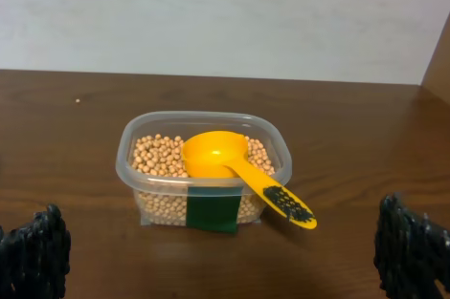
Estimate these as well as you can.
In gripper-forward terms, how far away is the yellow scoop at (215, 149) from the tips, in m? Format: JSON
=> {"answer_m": 0.198}
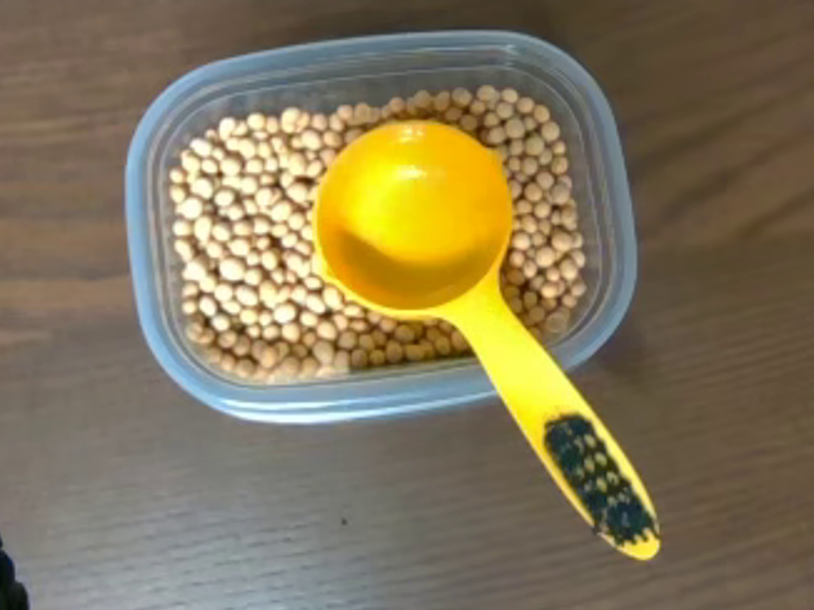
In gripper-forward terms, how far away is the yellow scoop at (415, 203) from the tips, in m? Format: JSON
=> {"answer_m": 0.185}
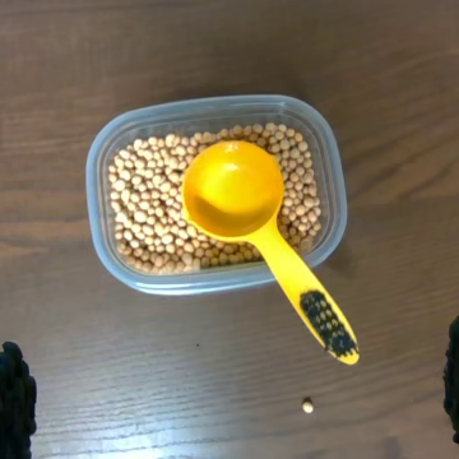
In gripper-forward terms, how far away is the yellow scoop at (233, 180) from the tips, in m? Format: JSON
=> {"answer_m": 0.186}
